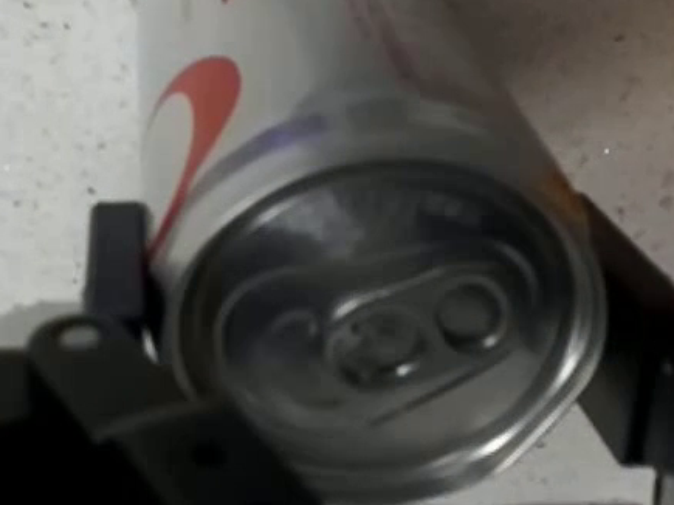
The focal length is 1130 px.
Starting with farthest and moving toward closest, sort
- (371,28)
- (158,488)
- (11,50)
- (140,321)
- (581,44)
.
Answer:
(581,44), (11,50), (371,28), (140,321), (158,488)

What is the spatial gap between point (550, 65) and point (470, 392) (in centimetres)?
11.4

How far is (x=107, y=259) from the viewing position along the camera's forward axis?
14.6 cm

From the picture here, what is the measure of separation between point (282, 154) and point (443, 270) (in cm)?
2.4

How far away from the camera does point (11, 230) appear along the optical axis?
0.808 feet

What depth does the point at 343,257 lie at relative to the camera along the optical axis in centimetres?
13.9

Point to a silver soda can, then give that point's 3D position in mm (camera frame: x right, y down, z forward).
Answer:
(340, 45), at (0, -28, 153)

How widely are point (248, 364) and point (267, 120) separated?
3.1 centimetres

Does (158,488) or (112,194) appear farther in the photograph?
(112,194)

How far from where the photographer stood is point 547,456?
310 millimetres

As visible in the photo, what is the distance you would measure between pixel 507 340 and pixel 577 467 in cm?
17.7

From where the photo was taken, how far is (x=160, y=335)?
14.2 cm

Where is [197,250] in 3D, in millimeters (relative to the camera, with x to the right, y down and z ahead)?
(-17, 0, 137)

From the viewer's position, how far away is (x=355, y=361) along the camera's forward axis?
0.147 metres

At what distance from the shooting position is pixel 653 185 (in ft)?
0.874

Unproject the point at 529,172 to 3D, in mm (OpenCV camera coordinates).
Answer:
(22, -10, 138)

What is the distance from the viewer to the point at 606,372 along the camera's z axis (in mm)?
152

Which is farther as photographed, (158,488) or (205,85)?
(205,85)
